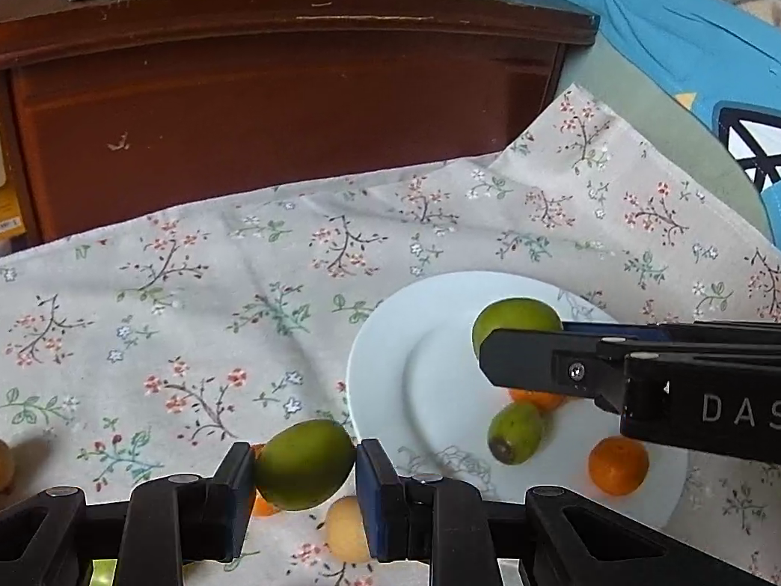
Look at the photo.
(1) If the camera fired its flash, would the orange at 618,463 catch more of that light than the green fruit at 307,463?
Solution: No
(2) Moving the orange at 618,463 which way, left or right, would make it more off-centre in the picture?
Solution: Right
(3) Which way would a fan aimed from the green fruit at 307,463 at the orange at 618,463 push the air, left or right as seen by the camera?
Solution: Right
